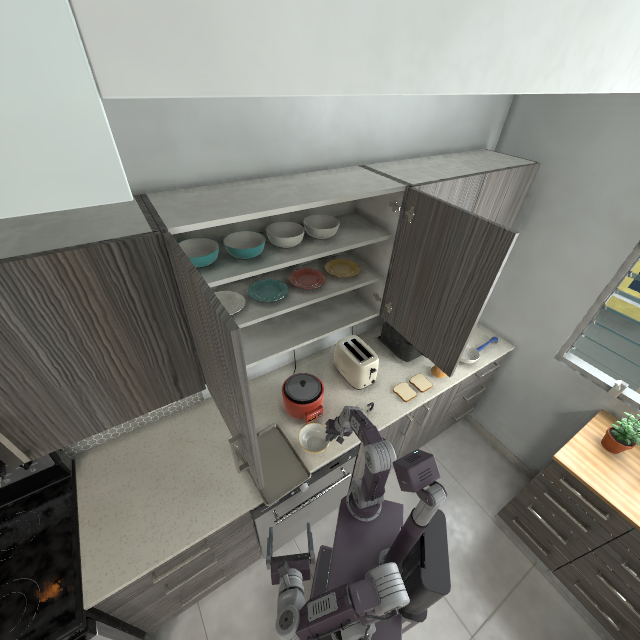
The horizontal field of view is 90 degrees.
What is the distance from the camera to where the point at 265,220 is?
131.6 cm

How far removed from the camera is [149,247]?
2.722 ft

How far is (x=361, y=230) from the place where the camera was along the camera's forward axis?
1.389 m

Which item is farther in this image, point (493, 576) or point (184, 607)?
point (493, 576)

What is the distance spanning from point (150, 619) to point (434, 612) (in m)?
1.483

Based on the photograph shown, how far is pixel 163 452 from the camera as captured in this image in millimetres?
1497

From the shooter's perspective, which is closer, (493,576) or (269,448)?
(269,448)

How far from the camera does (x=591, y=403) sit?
187.0 cm

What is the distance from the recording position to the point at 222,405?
1013 millimetres

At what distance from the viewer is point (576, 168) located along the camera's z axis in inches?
62.42

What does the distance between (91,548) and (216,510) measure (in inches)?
17.90

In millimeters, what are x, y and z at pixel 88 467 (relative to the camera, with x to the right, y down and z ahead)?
(-1039, 662, 1430)

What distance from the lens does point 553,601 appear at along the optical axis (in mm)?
1850

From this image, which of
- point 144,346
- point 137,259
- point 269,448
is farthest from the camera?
point 269,448

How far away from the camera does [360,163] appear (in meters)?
1.428

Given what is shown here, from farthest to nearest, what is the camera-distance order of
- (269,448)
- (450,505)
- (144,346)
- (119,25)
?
(450,505), (269,448), (144,346), (119,25)

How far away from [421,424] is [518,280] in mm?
1088

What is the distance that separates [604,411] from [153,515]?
7.770ft

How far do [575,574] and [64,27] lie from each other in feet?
8.802

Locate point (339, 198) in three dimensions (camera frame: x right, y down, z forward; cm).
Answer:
(6.7, -41.6, 109.2)

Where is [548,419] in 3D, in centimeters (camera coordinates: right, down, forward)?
(152.5, 66.4, 212.8)

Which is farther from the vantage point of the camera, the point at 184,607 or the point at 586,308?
the point at 586,308

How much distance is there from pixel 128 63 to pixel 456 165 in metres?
1.571
